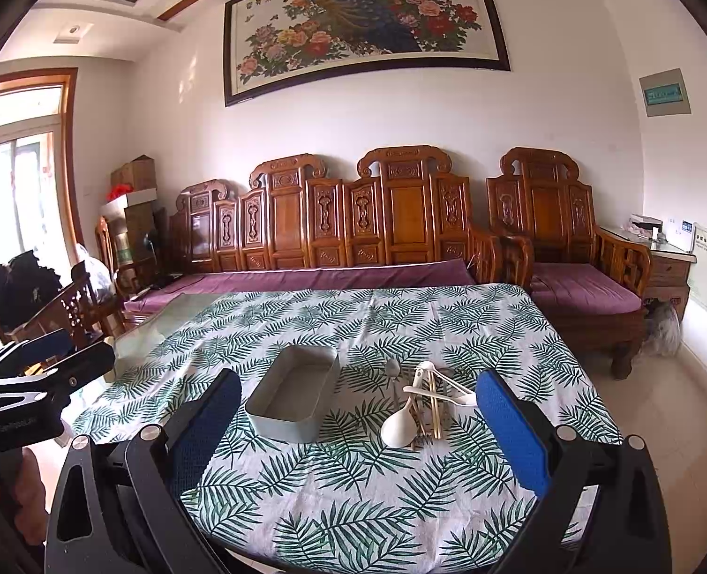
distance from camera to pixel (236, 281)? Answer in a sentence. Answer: From where the picture was taken, pixel (236, 281) is about 1.6 metres away.
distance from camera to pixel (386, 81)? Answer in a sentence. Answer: From where the picture was taken, pixel (386, 81) is about 1.3 metres away.
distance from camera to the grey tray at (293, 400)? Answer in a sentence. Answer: From where the picture was taken, the grey tray at (293, 400) is about 0.5 metres away.
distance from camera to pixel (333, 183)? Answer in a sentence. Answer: From where the picture was taken, pixel (333, 183) is about 1.6 metres away.
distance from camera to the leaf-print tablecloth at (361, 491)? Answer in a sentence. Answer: From where the picture was taken, the leaf-print tablecloth at (361, 491) is about 0.3 metres away.
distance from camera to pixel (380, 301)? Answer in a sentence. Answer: From where the picture was taken, pixel (380, 301) is about 0.9 metres away.
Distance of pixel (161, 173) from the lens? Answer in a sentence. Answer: The distance from the camera to pixel (161, 173) comes out to 1.8 metres.
